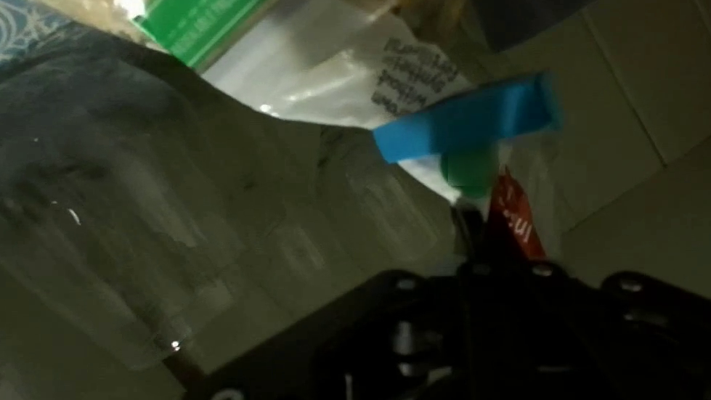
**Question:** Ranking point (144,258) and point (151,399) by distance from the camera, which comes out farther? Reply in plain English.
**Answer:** I think point (151,399).

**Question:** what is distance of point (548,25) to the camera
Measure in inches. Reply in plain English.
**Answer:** Approximately 10.7 in.

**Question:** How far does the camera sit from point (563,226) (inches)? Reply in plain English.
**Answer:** It's about 16.9 in away.

